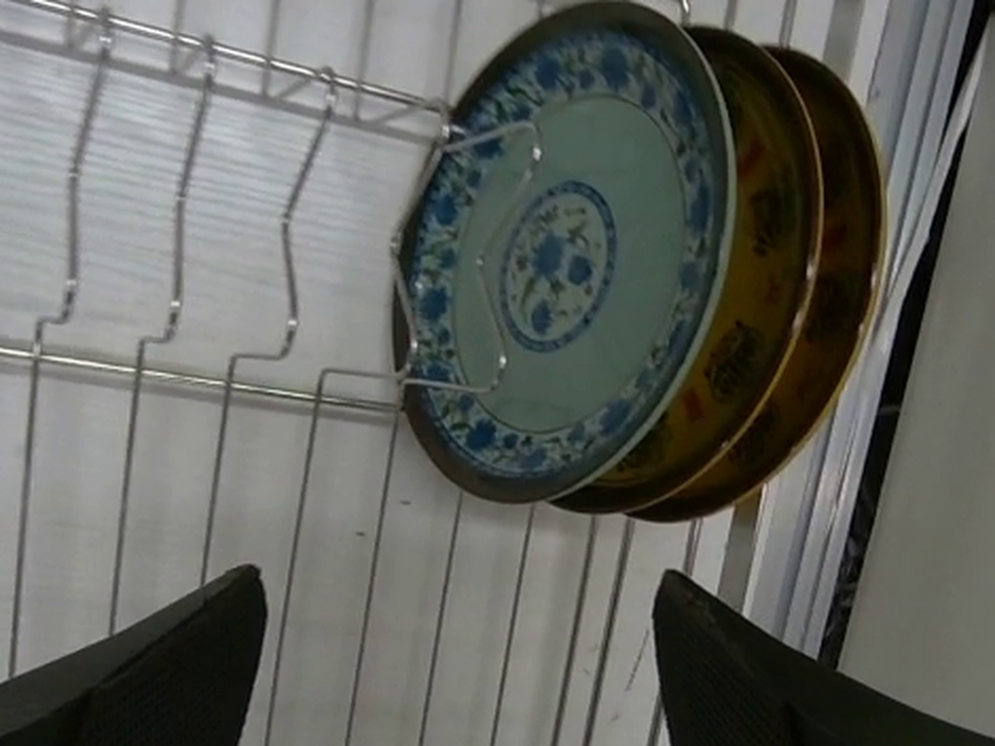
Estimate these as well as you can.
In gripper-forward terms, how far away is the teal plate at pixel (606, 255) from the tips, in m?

0.132 m in the pointing direction.

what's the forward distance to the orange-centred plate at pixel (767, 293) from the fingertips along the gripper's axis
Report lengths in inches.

4.2 in ahead.

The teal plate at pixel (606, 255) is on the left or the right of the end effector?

It's right for the teal plate at pixel (606, 255).

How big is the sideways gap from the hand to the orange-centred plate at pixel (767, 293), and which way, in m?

Should be 0.082 m to the right.

